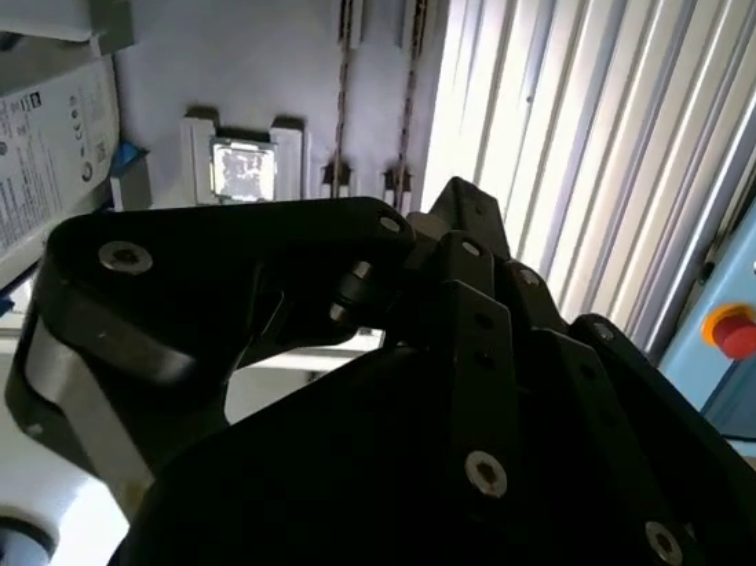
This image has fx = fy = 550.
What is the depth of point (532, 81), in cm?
31.6
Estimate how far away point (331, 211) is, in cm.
10.9
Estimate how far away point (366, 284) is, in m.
0.109
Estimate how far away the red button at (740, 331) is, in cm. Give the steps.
True size ≈ 2.8 cm
Endpoints: (724, 353), (750, 320)
Size in pixels = √((750 − 724)² + (353 − 320)²) = 42 px
Depth = focal length × true size / size in pixels = 550 × 2.8 / 42 = 36.7 cm
